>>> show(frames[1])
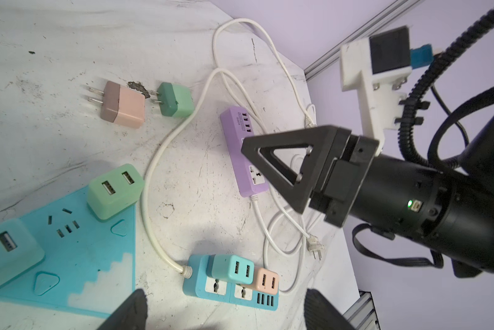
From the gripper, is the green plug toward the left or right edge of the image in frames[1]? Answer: Left.
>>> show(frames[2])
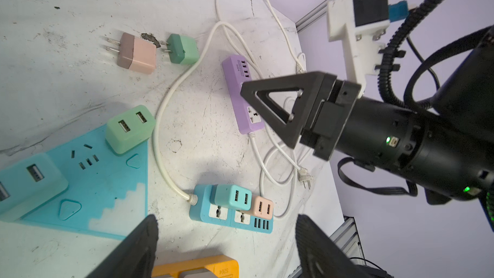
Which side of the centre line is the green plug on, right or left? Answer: Left.
